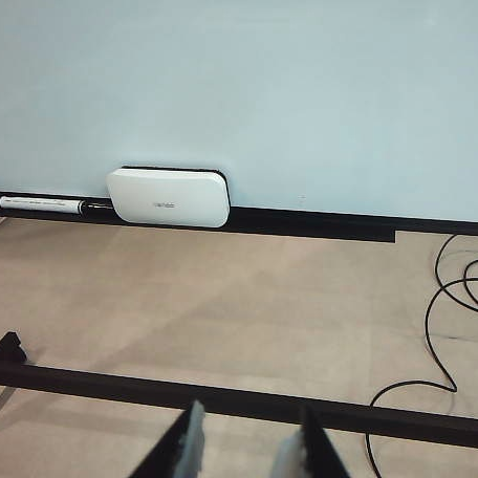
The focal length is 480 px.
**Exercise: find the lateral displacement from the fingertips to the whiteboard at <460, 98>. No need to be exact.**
Right by 14 cm

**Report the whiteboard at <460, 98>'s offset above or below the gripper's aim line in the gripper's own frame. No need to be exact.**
Down by 4 cm

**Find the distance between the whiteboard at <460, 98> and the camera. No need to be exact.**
41 cm

